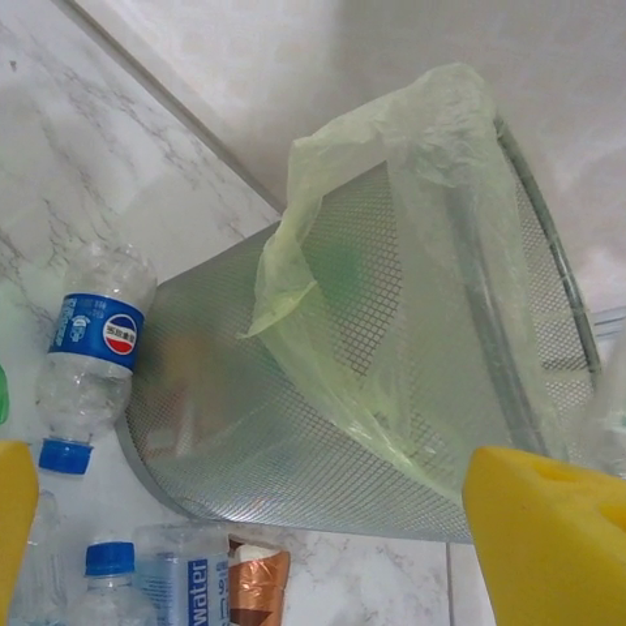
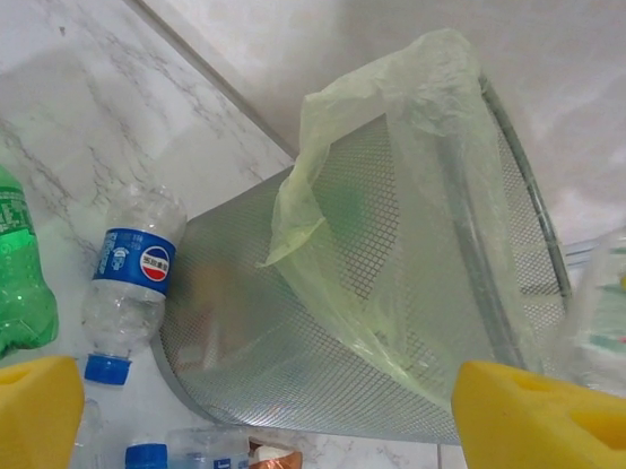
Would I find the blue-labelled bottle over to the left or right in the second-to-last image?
Left.
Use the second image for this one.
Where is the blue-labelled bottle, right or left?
Left.
